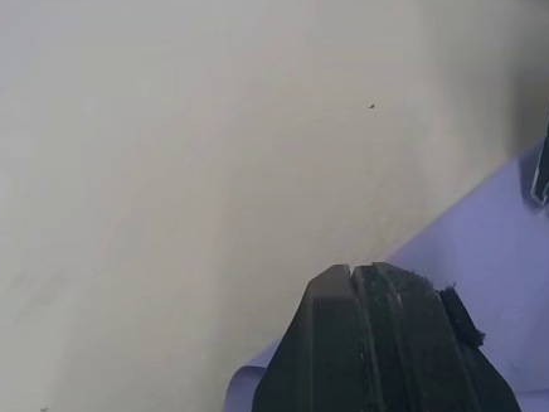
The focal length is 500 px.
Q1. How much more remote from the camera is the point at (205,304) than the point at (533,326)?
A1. about 29 millimetres

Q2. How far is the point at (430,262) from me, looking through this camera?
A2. about 102 millimetres

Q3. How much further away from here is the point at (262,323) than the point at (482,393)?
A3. about 50 millimetres

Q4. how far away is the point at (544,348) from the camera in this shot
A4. about 85 millimetres

